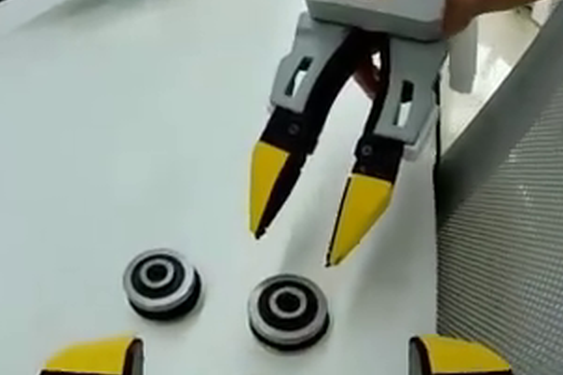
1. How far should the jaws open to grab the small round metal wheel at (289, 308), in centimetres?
roughly 4.0 cm
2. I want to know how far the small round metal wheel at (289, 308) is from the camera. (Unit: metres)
roughly 0.194 m
